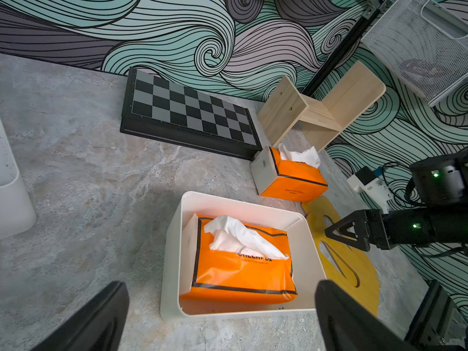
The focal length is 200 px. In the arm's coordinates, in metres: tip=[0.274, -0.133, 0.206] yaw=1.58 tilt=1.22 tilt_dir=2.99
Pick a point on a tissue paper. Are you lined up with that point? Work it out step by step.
Tissue paper: at (307, 156)
Spot straight below the gripper: (152, 332)
Offset right in the picture: about 0.260 m
Offset up in the picture: about 0.305 m
Picture right, in the arm's axes = (cos(yaw), sin(yaw)) = (cos(1.58), sin(1.58)) = (-0.009, 1.000)
Picture up, in the arm's axes = (-sin(yaw), cos(yaw)) = (-1.000, -0.009)
Move = offset right * picture right + offset up * picture up = 0.260 * (-0.009, 1.000) + 0.305 * (-1.000, -0.009) = (-0.307, 0.257) m
Goal = tip + move = (0.274, -0.133) + (-0.307, 0.257) = (-0.033, 0.124) m
Distance to move = sqrt((-0.307)^2 + 0.257^2) = 0.400 m
Lined up (within 0.02 m)? 0.400 >= 0.02, so no
